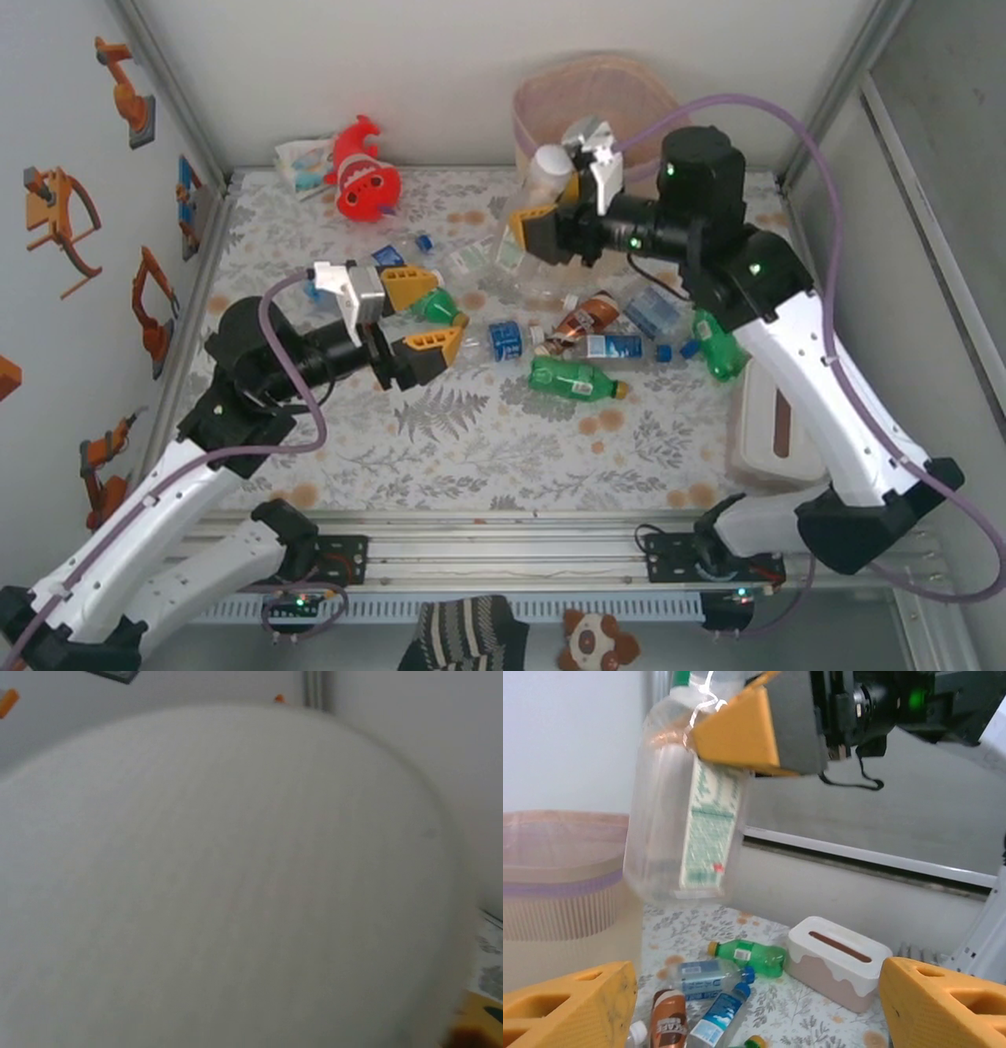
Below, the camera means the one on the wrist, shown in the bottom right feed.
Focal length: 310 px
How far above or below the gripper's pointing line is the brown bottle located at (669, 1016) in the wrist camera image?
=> down by 332 mm
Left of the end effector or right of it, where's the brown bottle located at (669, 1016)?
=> left
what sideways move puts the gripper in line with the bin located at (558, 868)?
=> left by 217 mm
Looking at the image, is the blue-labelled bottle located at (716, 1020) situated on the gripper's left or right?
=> left
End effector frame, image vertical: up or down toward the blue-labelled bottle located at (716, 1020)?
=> down
